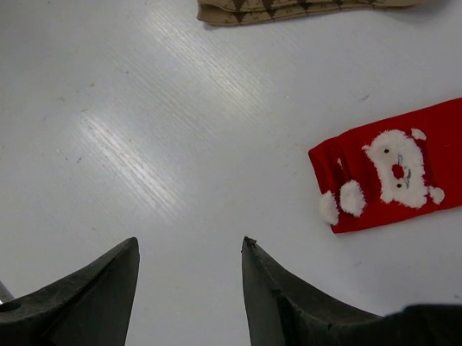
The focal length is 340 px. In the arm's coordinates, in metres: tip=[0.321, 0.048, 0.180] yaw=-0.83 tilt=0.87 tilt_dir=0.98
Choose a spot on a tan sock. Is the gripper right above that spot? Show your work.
Tan sock: pixel (233, 15)
Where the gripper would land: (248, 217)
Offset right in the picture ~ -0.013 m
Offset up in the picture ~ 0.181 m
Picture right, in the arm's axes = (cos(yaw), sin(yaw)) = (cos(-0.83), sin(-0.83)) = (0.675, -0.738)
Picture up, in the arm's axes = (-sin(yaw), cos(yaw)) = (0.738, 0.675)
Move = offset right * picture right + offset up * picture up = -0.013 * (0.675, -0.738) + 0.181 * (0.738, 0.675) = (0.125, 0.132) m
Goal = tip + move = (0.321, 0.048) + (0.125, 0.132) = (0.446, 0.180) m
Distance to move = sqrt(0.125**2 + 0.132**2) = 0.182 m
Lined up (within 0.02 m)? 0.182 >= 0.02, so no
